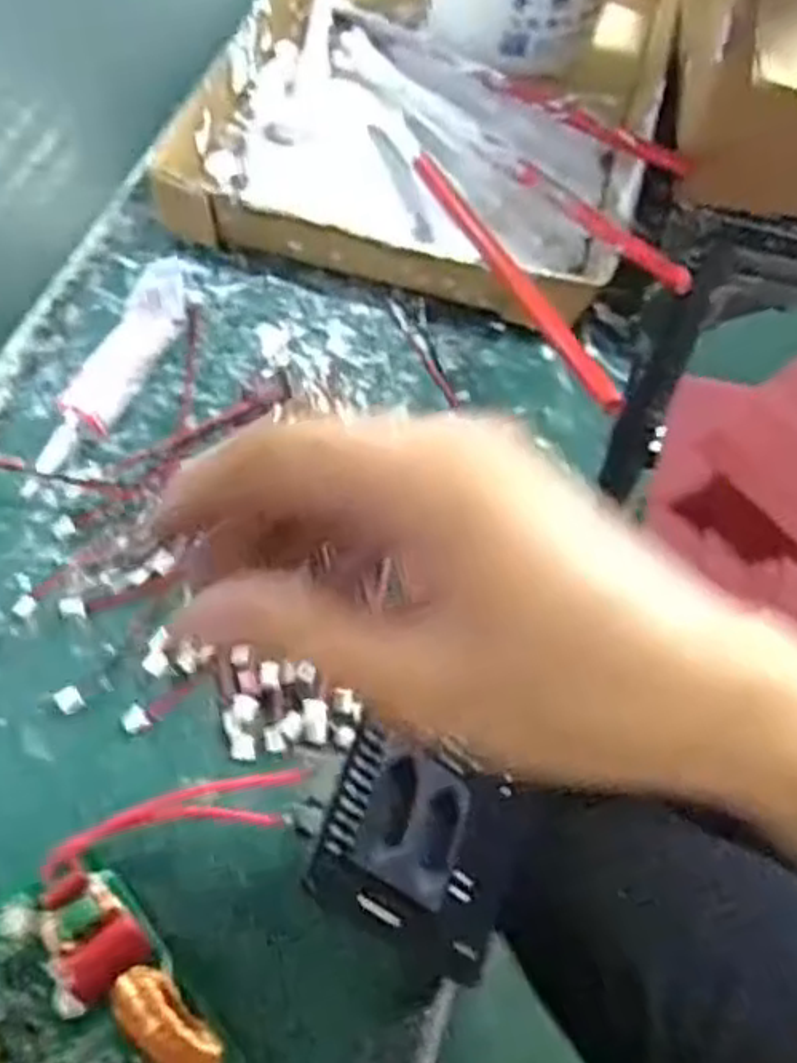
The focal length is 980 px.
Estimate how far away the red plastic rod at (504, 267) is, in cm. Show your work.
Opposite edges: (416, 157), (619, 409)
Physical size: about 14.8 cm
Size in pixels = sqrt((619 - 416)^2 + (409 - 157)^2) = 324 px
Distance from the camera = focal length * physical size / size in pixels = 980 * 14.8 / 324 = 44.8 cm
